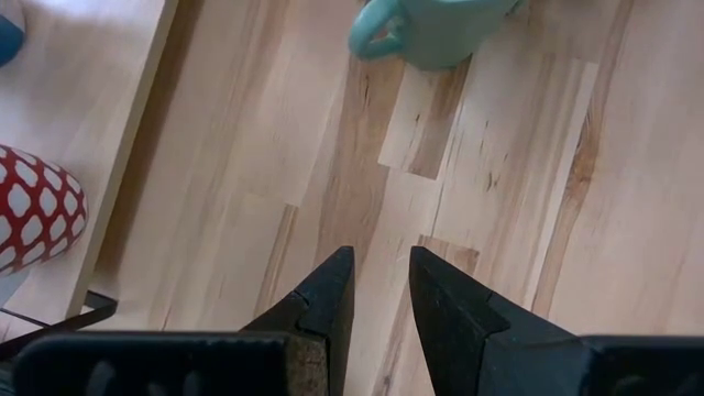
Query: Would you need to slide right to line up with the teal mug at <436, 29>?
Result: yes
Query: In the wrist-mounted camera's frame, is an up or a down shift needed to point at the teal mug at <436, 29>?
Result: up
Query: Depth of the teal mug at <436, 29> from the viewer?
Result: 19.5 centimetres
